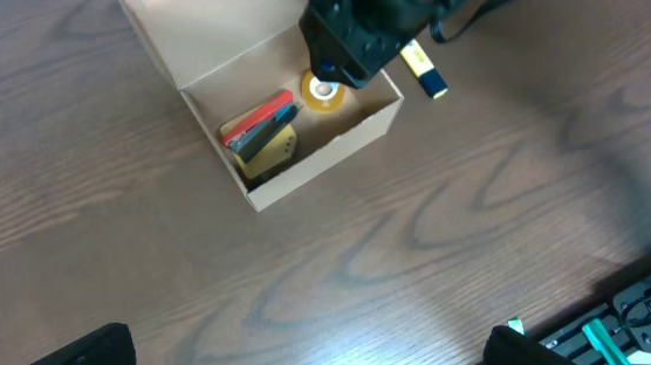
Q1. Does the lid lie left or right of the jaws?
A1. left

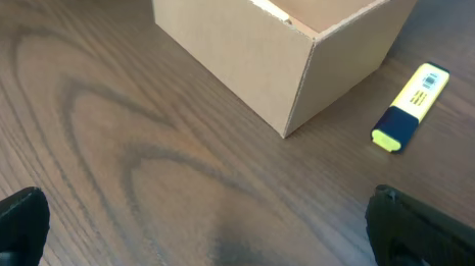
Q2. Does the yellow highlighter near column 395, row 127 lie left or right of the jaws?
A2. right

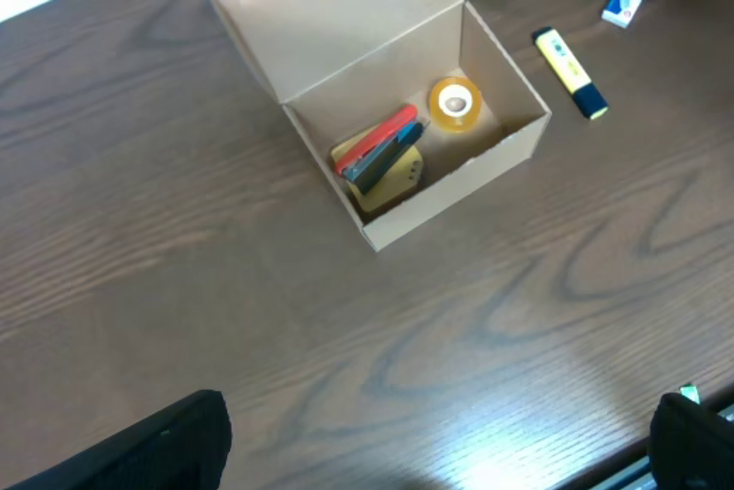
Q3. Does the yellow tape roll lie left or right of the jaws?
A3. right

